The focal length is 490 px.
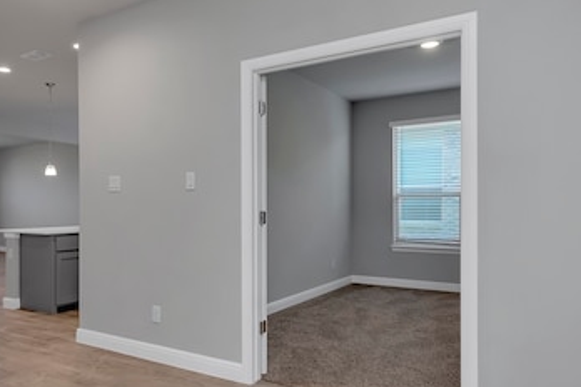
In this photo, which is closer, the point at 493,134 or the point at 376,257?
the point at 493,134

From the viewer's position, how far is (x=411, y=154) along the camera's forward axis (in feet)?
23.5

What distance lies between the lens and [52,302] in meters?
4.85

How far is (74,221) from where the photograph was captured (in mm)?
10920

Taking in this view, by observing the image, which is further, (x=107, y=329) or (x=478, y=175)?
(x=107, y=329)

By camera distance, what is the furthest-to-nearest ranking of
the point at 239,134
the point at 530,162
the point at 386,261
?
the point at 386,261
the point at 239,134
the point at 530,162

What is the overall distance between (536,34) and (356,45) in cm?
82

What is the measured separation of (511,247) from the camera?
8.24 ft

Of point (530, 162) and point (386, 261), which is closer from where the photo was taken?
point (530, 162)

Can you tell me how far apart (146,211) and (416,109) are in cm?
464

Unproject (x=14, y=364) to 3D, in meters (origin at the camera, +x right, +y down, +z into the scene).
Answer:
(-1.98, 1.23, 3.17)

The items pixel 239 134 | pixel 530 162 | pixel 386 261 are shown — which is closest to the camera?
pixel 530 162

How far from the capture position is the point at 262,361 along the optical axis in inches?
127

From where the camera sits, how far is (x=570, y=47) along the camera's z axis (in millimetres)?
2452

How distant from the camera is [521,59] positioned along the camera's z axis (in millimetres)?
2531

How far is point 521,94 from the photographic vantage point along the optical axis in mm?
2524

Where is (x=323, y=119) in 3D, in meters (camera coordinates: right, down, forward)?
(0.35, -0.92, 6.50)

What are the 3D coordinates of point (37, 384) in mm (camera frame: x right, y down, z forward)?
(-1601, 1216, 2816)

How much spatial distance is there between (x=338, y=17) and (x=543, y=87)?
3.58ft

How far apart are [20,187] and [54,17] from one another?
9355mm

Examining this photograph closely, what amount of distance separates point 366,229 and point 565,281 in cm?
493

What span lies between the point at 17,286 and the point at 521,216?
4954 millimetres

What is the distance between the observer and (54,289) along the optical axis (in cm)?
486
